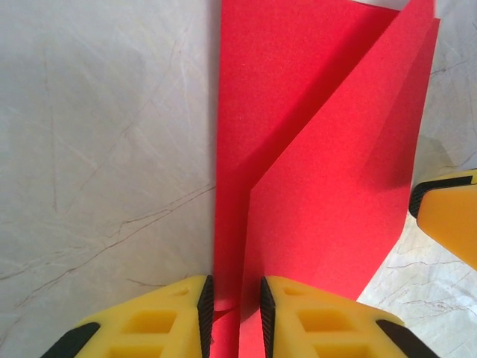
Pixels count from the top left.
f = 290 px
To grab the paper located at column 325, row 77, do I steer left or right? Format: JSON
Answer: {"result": "right"}
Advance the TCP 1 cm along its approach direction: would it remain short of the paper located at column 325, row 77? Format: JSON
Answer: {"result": true}
